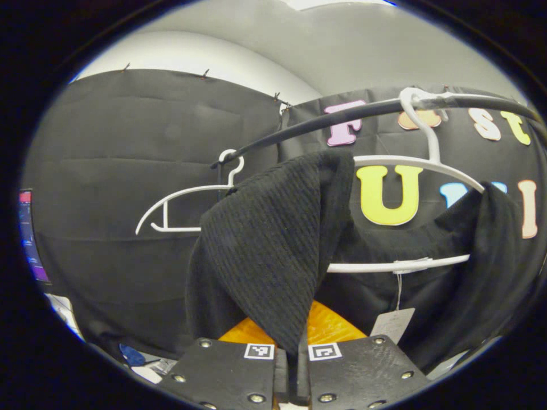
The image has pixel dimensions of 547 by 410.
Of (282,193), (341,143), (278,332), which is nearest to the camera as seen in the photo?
(278,332)

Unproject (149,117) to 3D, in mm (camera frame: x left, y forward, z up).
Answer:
(710, 725, 552)

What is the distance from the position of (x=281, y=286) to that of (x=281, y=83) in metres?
2.643

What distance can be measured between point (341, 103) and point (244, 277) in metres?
1.344

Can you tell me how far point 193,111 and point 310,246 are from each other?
1.194m

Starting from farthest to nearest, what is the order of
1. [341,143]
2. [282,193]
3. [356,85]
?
[356,85]
[341,143]
[282,193]

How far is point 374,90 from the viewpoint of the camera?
821 millimetres

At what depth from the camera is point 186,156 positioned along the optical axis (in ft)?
2.873

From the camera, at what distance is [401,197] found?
0.656 m

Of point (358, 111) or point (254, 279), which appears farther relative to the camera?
point (358, 111)

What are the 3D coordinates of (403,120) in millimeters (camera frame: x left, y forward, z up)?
(-671, 674, 517)

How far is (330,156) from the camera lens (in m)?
0.106

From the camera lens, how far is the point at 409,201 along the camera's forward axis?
2.016ft

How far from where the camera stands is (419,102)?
10.4 centimetres

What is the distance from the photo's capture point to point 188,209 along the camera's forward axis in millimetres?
856

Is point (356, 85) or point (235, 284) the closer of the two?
point (235, 284)

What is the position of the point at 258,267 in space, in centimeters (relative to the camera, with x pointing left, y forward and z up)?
(0.8, 9.0, -3.7)

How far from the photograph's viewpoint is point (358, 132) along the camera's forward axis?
2.944ft

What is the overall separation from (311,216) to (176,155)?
968 mm

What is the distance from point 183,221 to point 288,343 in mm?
896

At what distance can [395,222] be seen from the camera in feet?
2.142

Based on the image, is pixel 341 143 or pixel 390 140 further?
pixel 341 143

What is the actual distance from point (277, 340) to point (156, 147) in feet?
3.349
